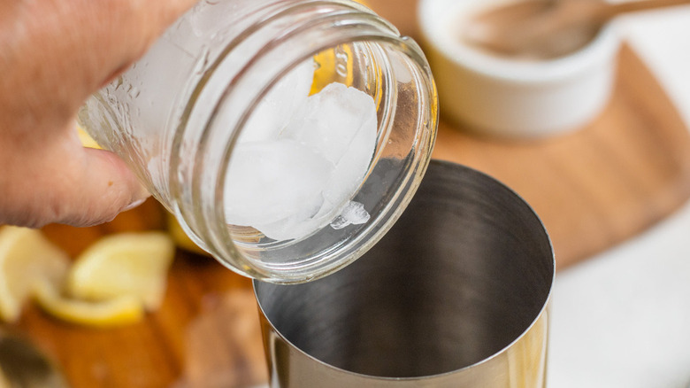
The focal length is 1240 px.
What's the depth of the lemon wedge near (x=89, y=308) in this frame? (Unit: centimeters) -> 53.9 cm
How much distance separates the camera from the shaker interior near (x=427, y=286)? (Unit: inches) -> 14.3 in
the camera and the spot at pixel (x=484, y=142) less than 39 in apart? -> yep
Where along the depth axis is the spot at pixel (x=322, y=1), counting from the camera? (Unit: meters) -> 0.295 m
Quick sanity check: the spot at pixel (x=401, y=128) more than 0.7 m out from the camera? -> nope
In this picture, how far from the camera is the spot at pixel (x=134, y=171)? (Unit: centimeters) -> 33.0 cm
